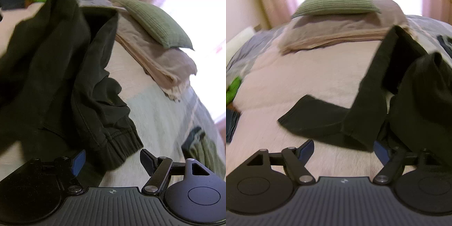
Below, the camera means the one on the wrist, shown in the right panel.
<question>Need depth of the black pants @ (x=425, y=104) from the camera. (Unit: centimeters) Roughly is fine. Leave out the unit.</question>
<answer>17</answer>
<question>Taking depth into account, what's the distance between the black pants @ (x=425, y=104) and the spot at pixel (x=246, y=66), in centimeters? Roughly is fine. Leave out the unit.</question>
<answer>100</answer>
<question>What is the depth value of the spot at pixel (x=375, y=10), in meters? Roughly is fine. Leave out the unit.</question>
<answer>0.44</answer>
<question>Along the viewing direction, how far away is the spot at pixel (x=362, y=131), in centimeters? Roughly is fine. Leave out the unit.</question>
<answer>24</answer>
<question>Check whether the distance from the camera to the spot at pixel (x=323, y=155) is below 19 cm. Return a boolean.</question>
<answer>false</answer>
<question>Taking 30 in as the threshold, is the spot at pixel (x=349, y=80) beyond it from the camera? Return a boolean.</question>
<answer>false</answer>
